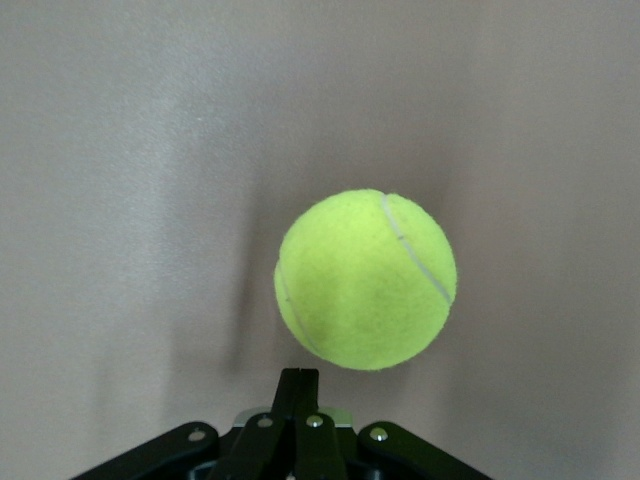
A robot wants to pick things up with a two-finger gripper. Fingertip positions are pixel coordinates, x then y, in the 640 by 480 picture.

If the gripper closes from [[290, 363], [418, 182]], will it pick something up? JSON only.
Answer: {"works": true}

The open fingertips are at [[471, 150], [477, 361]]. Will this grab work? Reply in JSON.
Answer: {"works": false, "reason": "misses"}

